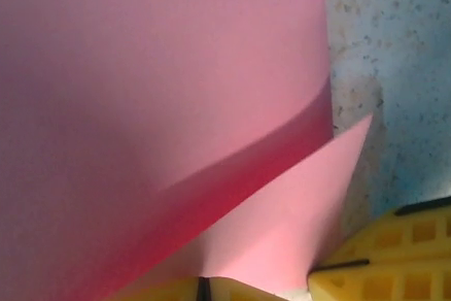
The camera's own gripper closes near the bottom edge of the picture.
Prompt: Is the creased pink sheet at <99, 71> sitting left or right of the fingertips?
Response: left

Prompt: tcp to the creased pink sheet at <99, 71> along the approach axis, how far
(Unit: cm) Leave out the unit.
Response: 1.3

